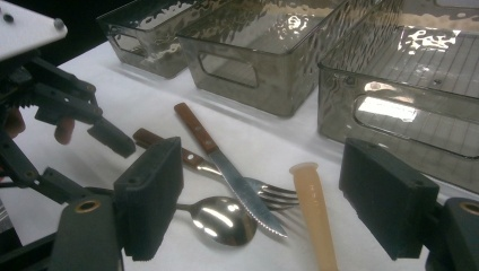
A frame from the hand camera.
- How broad is the spoon?
[A] 0.048 m
[B] 0.028 m
- A
- I want to know how far the fork is from the camera.
[A] 0.982 m
[B] 0.199 m
[C] 0.339 m
[D] 0.577 m
- B
- how far between the fork at [280, 198] and the spoon at [221, 218]
[A] 0.387 m
[B] 0.195 m
[C] 0.099 m
[D] 0.050 m
- D
